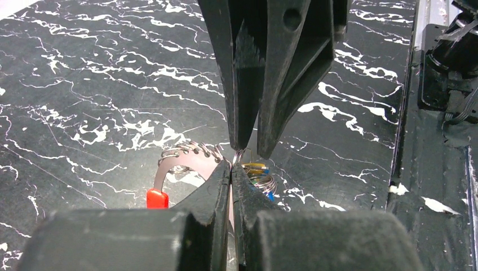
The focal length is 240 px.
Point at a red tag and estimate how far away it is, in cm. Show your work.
Pixel: (156, 197)
Edge pixels: (146, 198), (168, 198)
Size in pixels = 168 - 146 = 22 px
True size ≈ 1.7 cm
Distance from the camera = focal length · true size / size in pixels = 240 · 1.7 / 22 = 18.5 cm
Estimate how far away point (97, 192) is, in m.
0.248
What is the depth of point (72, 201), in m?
0.243
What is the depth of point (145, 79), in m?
0.348
